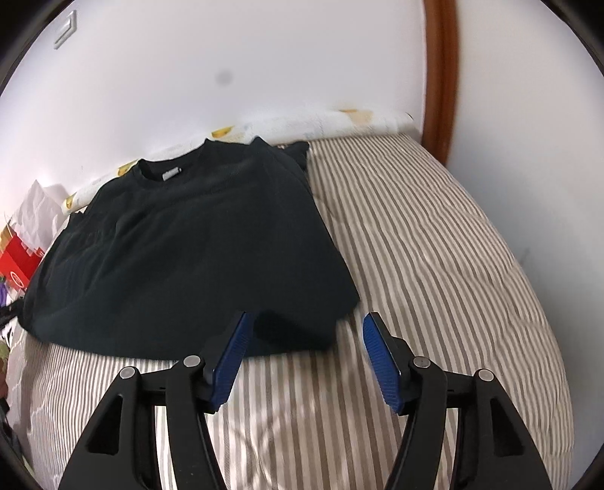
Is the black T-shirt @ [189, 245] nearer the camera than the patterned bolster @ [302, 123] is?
yes
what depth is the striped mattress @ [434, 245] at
approximately 20.4 centimetres
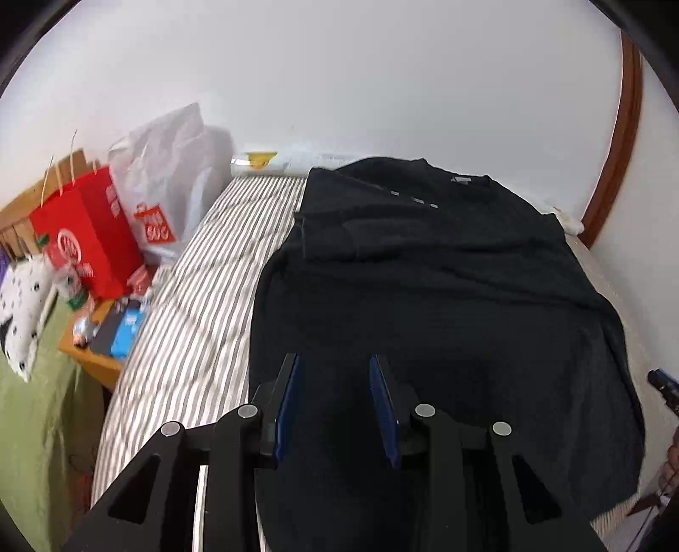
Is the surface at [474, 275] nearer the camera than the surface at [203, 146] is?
yes
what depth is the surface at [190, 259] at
approximately 27.6 centimetres
